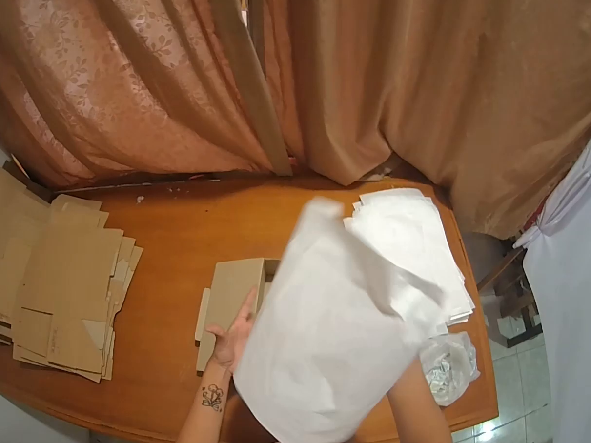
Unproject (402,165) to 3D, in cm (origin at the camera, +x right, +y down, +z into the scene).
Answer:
(37.9, -20.3, 101.5)

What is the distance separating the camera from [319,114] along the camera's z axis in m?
0.693

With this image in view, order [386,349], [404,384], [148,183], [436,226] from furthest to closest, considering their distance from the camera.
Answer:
1. [148,183]
2. [436,226]
3. [404,384]
4. [386,349]

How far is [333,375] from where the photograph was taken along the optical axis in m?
0.238

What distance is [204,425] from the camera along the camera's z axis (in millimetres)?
360

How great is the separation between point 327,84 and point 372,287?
1.684 ft

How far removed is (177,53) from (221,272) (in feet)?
1.709

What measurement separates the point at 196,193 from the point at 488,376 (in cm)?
100.9

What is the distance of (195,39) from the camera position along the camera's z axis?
488 mm

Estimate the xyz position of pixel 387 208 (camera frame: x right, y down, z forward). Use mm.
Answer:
(271, -39, 862)

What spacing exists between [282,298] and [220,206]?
0.628 meters

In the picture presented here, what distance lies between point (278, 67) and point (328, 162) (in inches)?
12.12

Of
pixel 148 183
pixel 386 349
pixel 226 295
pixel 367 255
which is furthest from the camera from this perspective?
pixel 148 183

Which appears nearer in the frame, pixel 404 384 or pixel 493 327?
pixel 404 384

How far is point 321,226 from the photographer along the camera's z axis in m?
0.327

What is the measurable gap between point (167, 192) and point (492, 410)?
1146 millimetres

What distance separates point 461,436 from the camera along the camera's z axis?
99.3 cm

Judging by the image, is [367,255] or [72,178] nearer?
[367,255]

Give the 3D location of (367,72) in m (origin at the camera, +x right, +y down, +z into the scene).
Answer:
(0.168, -0.353, 0.633)

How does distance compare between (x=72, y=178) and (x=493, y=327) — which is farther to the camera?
(x=493, y=327)

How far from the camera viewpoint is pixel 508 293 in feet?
4.657

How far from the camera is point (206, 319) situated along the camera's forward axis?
64.1cm

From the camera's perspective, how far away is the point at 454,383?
21.60 inches
